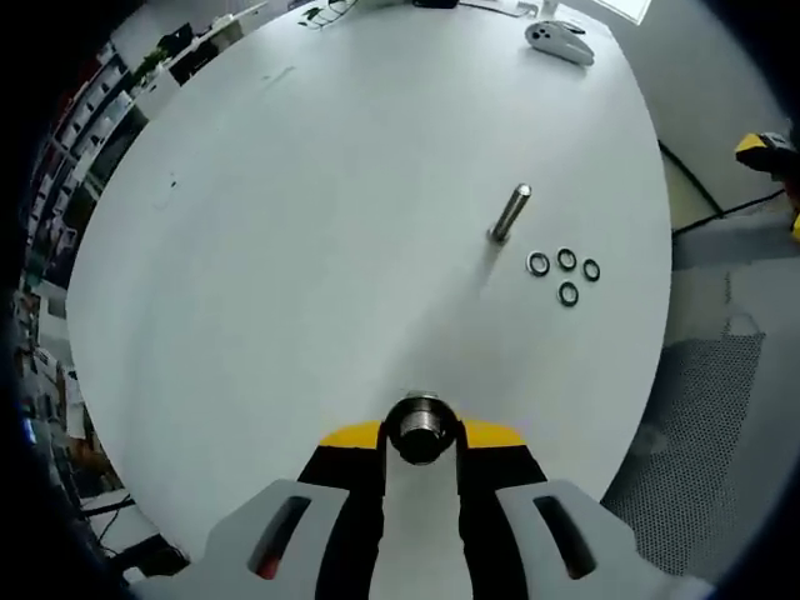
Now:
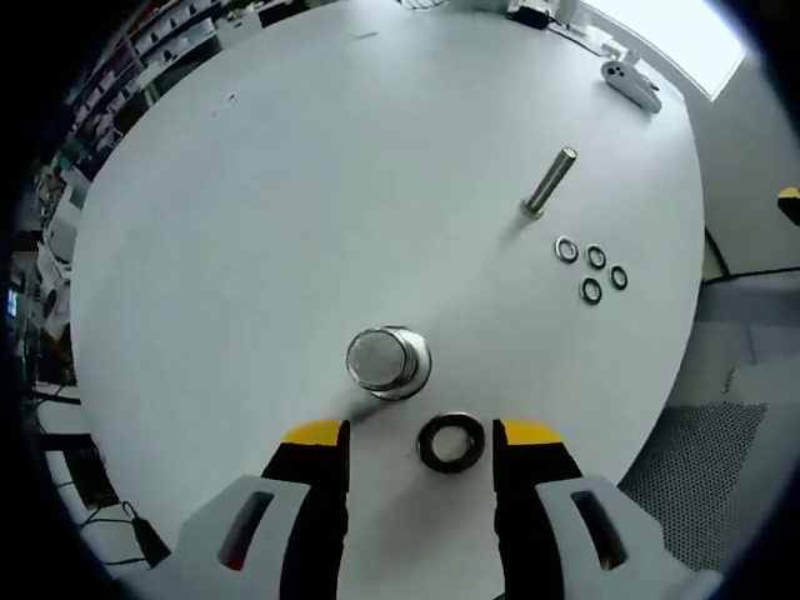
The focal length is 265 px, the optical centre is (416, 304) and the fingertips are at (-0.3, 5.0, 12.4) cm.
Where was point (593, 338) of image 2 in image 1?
[576, 336]
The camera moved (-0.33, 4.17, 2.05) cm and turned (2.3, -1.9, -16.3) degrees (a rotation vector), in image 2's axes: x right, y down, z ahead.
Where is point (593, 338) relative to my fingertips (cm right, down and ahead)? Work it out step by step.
Same point in image 1: (576, 336)
Lens distortion: too large to triangulate
Depth ≈ 14.5 cm
Right of the camera ≈ 11.6 cm
Down from the camera ≈ 2.2 cm
Offset = (right, down, depth) - fingertips = (11.6, 2.2, 14.5) - (-0.3, 5.0, 12.4) = (11.9, -2.8, 2.1) cm
If I closed now, would that point be between the fingertips? no
